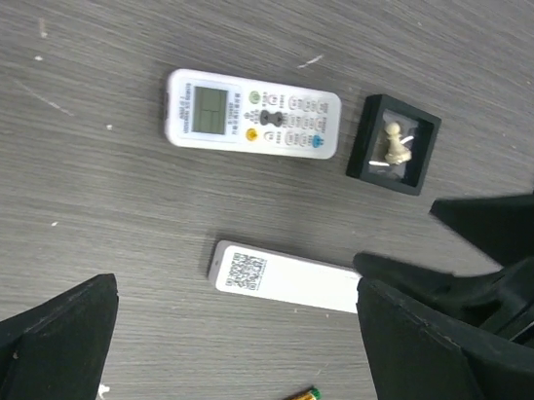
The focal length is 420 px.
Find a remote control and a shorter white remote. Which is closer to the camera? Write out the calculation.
Remote control: pixel (230, 114), depth ≈ 28.4 cm
Shorter white remote: pixel (259, 272), depth ≈ 31.8 cm
Compare the depths: 28.4 < 31.8
Answer: remote control
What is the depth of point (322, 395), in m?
0.396
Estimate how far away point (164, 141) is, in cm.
29.2
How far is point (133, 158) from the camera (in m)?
0.286
